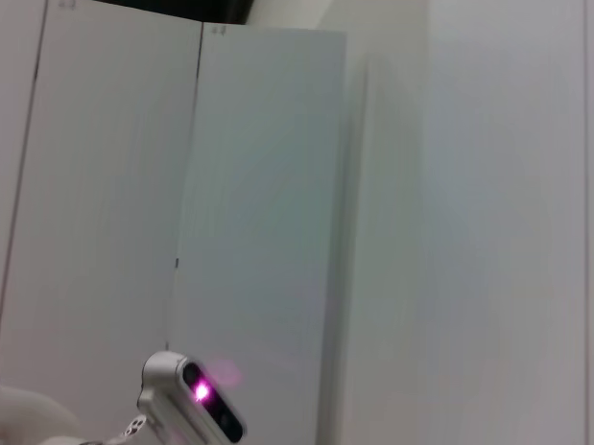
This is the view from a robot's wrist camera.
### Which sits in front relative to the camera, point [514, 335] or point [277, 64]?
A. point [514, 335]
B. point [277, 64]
A. point [514, 335]

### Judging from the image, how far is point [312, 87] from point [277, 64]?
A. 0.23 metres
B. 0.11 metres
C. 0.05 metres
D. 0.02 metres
B. 0.11 metres

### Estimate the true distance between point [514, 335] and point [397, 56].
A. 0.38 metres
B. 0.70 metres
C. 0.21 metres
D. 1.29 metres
B. 0.70 metres

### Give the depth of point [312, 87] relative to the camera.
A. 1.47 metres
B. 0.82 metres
A. 1.47 metres

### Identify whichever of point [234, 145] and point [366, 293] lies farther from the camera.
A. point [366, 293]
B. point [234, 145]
B. point [234, 145]

